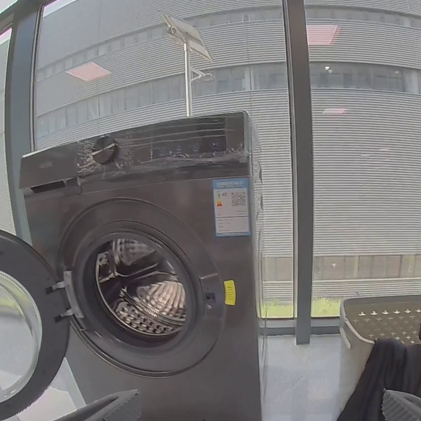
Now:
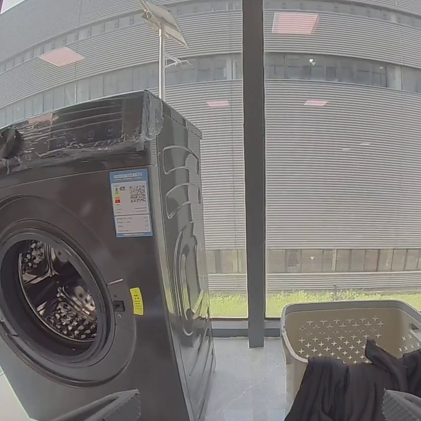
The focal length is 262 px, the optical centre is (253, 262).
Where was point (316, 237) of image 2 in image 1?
[356, 241]
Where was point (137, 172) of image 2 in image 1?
[238, 180]
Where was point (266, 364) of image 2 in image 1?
[313, 359]
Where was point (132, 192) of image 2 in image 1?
[234, 197]
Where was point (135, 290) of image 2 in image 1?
[229, 283]
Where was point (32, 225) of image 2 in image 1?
[125, 226]
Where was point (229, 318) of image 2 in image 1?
[276, 318]
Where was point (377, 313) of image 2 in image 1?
[420, 306]
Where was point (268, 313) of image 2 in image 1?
[313, 312]
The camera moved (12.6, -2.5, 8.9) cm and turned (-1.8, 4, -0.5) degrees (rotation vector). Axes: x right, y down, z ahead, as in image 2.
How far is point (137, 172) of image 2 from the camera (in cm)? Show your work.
Same point in image 1: (238, 180)
Lens distortion: too large to triangulate
Estimated depth ~ 38.9 cm
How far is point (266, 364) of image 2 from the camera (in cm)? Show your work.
Same point in image 1: (313, 359)
Lens distortion: too large to triangulate
Estimated depth ~ 100.3 cm
